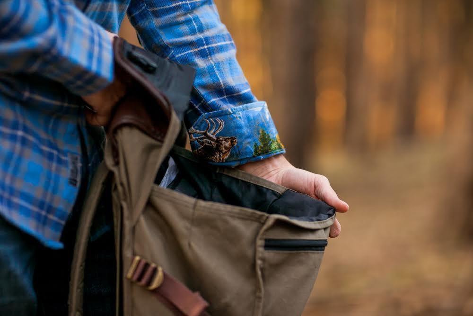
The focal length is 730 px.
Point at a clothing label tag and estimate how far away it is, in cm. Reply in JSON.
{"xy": [74, 169], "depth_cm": 88.6}
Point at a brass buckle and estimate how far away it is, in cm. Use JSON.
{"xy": [145, 272], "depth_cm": 83.6}
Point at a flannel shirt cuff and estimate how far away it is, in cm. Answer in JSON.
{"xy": [235, 135], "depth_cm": 99.4}
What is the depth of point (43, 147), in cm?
85.8
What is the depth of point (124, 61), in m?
0.867
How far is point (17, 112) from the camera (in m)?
0.843
